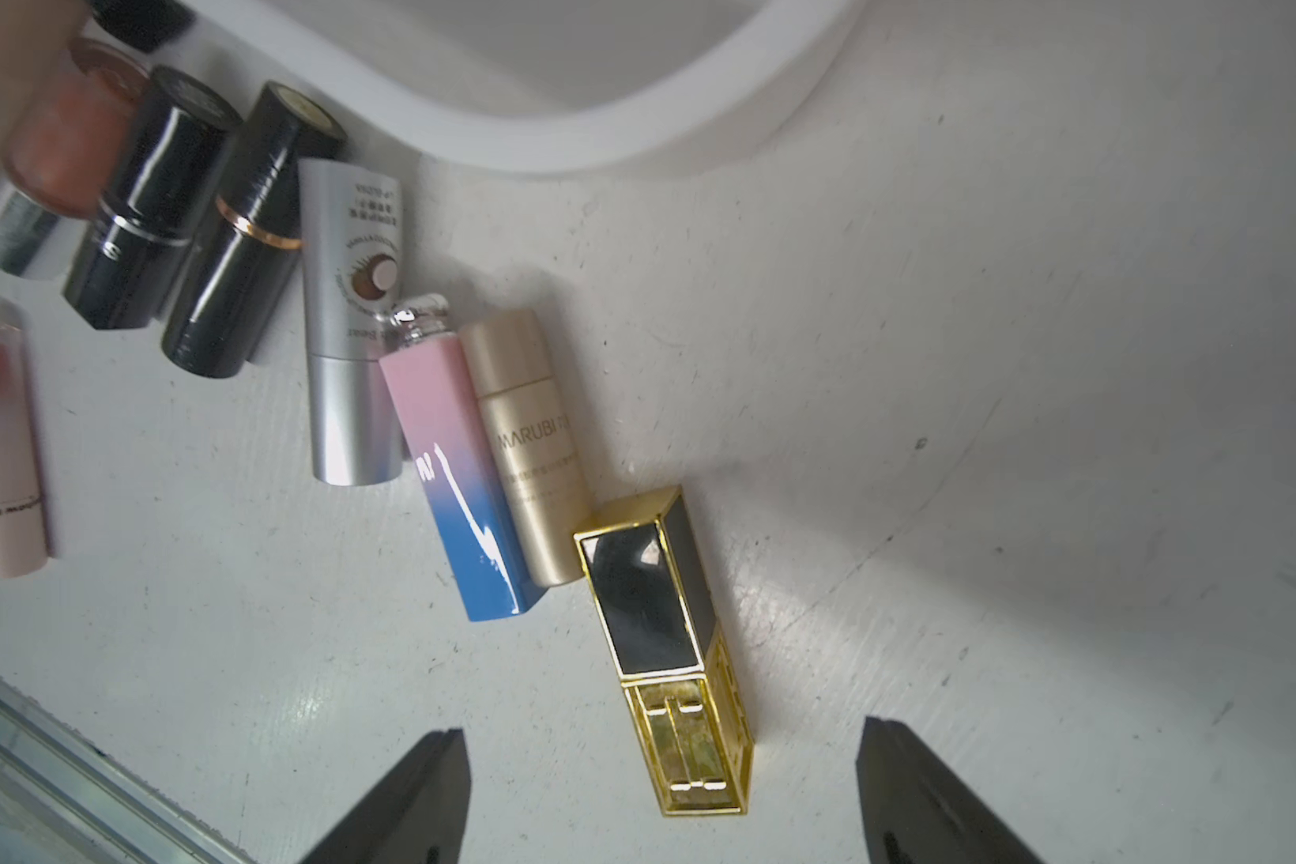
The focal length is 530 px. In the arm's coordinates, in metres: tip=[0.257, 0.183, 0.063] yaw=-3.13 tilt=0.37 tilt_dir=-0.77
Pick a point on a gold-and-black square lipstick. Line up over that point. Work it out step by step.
Gold-and-black square lipstick: pixel (661, 621)
Spot straight below the gripper: (670, 638)
Offset right in the image: about -0.002 m
Offset up in the image: about 0.003 m
Image right, in the arm's axes = (cos(yaw), sin(yaw)) = (cos(-3.13), sin(-3.13)) = (-1.000, -0.012)
Image up, in the arm's axes = (-sin(yaw), cos(yaw)) = (0.012, -1.000)
Move = offset right * image right + offset up * image up = -0.002 * (-1.000, -0.012) + 0.003 * (0.012, -1.000) = (0.002, -0.003) m
Goal = tip + move = (0.257, 0.183) + (0.002, -0.003) = (0.259, 0.180) m
Length of the move = sqrt(0.002^2 + (-0.003)^2) = 0.004 m
Lined up before the move (within 0.02 m)? 0.004 < 0.02, so yes
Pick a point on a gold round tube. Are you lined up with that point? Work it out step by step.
Gold round tube: pixel (536, 450)
Spot straight below the gripper: (670, 638)
Offset right in the image: about -0.036 m
Offset up in the image: about 0.040 m
Image right, in the arm's axes = (cos(yaw), sin(yaw)) = (cos(-3.13), sin(-3.13)) = (-1.000, -0.012)
Image up, in the arm's axes = (-sin(yaw), cos(yaw)) = (0.012, -1.000)
Move = offset right * image right + offset up * image up = -0.036 * (-1.000, -0.012) + 0.040 * (0.012, -1.000) = (0.036, -0.040) m
Goal = tip + move = (0.257, 0.183) + (0.036, -0.040) = (0.293, 0.143) m
Length of the move = sqrt(0.036^2 + (-0.040)^2) = 0.054 m
Lined up (within 0.02 m)? 0.054 >= 0.02, so no
